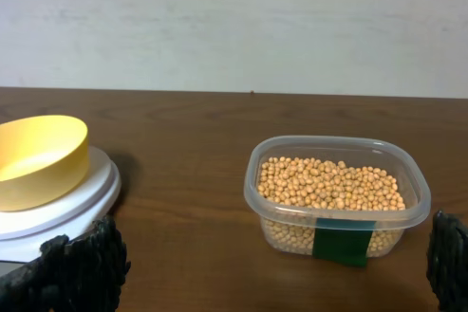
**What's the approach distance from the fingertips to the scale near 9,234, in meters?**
The scale near 9,234 is 0.139 meters ahead.

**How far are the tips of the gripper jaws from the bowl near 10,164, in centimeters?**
roughly 36.4 centimeters

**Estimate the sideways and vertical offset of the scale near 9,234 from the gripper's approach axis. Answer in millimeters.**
The sideways and vertical offset from the gripper's axis to the scale near 9,234 is 234 millimeters to the left and 119 millimeters down.

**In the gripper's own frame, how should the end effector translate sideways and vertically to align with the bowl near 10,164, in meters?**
To center the bowl near 10,164 on the tool axis, the gripper moves 0.281 meters to the left and 0.090 meters down.

